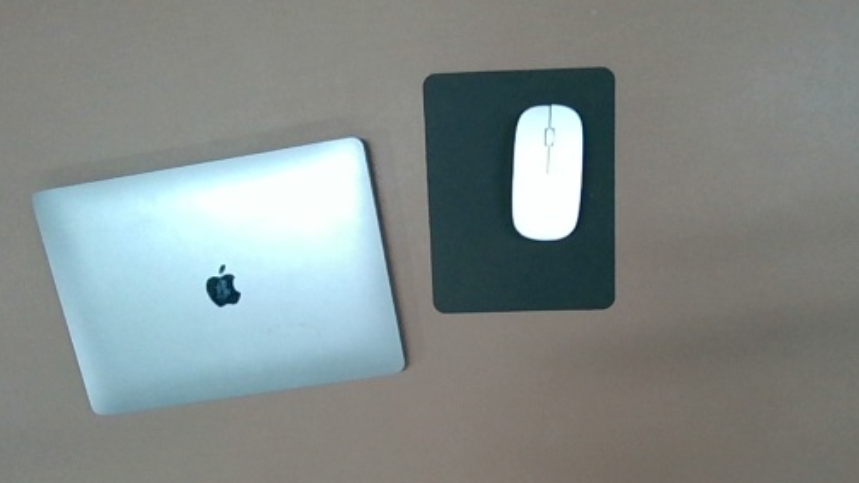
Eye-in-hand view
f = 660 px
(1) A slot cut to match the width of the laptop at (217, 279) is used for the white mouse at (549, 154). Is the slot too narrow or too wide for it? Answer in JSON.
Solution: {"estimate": "too wide"}
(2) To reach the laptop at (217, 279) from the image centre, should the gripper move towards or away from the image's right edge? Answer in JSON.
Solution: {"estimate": "away from"}
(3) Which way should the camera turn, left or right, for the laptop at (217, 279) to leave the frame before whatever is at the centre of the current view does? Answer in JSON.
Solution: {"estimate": "right"}
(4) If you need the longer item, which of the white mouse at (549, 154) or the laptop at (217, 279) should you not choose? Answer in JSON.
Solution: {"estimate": "the white mouse"}
